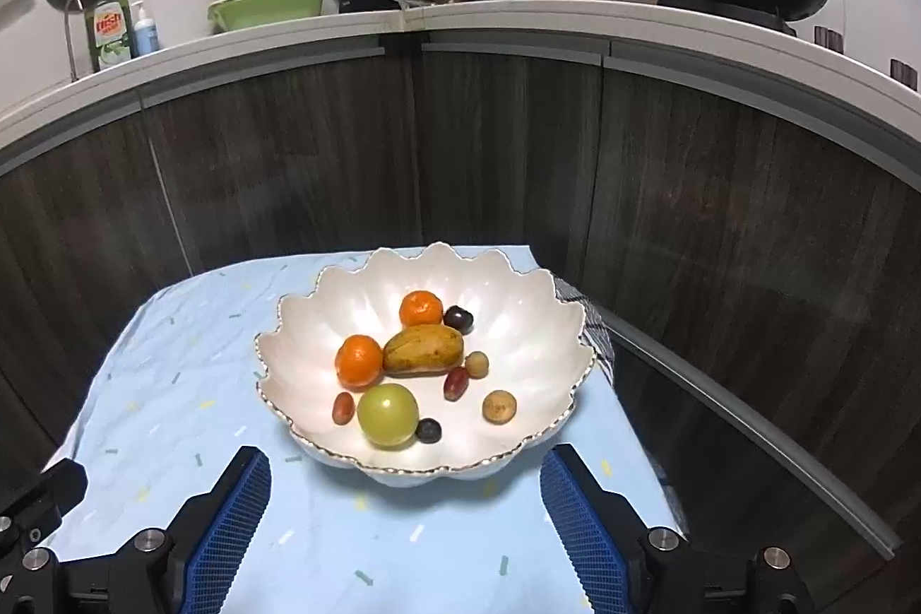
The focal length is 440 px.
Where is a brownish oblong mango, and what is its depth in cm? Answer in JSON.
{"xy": [424, 350], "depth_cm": 38.1}
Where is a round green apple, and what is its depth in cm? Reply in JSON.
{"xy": [388, 414], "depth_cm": 31.6}
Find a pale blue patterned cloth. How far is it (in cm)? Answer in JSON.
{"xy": [173, 384], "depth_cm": 41.4}
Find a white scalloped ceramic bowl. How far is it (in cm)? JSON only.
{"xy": [547, 335], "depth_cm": 38.4}
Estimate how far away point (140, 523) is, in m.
0.287
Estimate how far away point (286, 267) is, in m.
0.585
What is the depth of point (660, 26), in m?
0.277
